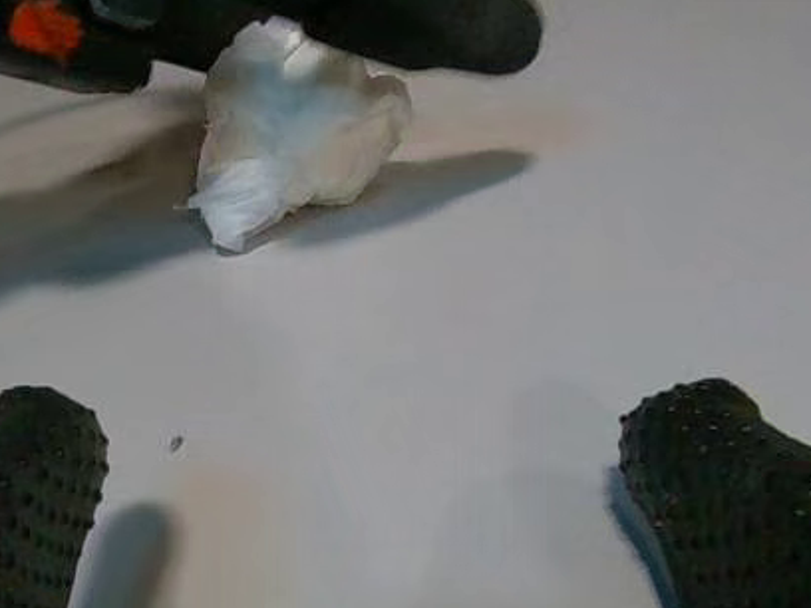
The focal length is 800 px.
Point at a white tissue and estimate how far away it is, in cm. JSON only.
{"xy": [305, 128], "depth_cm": 17.0}
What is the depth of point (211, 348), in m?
0.146
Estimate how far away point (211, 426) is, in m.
0.129
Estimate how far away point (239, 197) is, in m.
0.172
